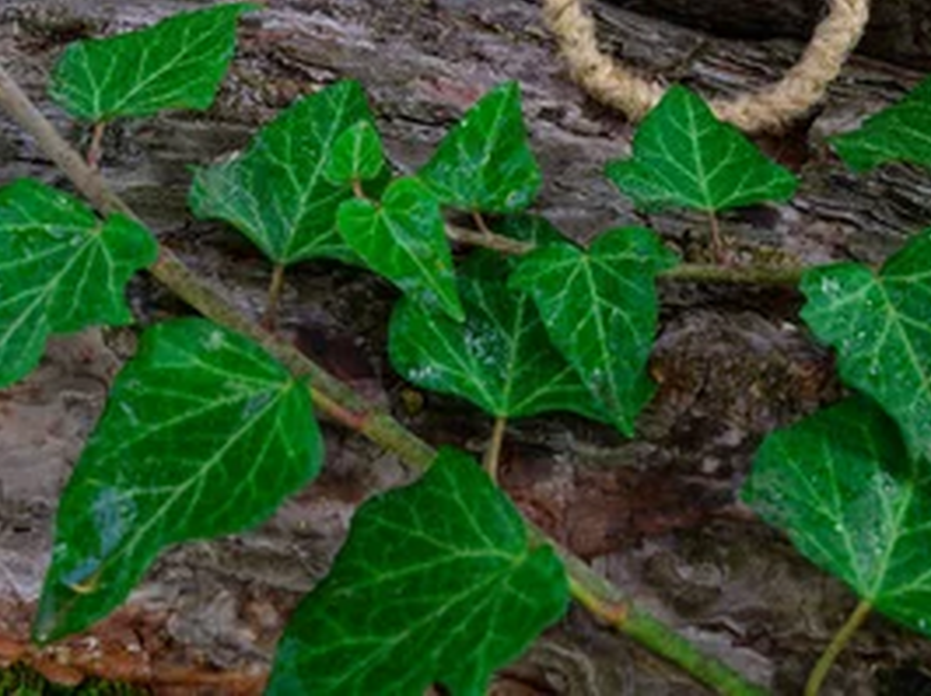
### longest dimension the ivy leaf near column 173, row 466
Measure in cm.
6 cm

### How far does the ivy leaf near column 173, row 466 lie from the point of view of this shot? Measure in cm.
46 cm

